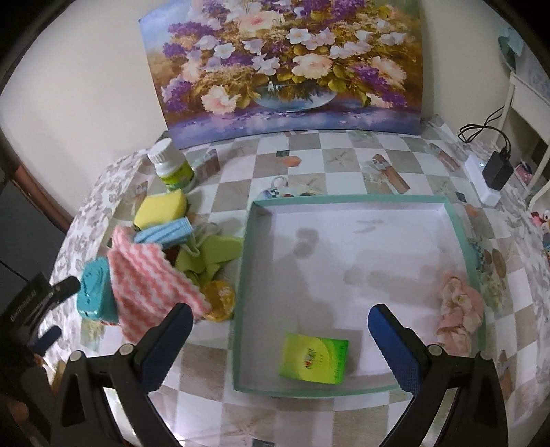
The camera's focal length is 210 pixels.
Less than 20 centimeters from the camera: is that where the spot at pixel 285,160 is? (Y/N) N
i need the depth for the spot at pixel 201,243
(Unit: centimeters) about 27.9 centimeters
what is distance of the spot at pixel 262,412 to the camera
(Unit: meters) about 0.176 meters
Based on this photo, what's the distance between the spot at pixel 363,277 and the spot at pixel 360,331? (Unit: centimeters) about 6.5 centimeters
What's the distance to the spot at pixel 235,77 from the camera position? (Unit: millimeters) about 330 millimeters
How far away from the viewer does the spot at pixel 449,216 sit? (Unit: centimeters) about 23.9 centimeters
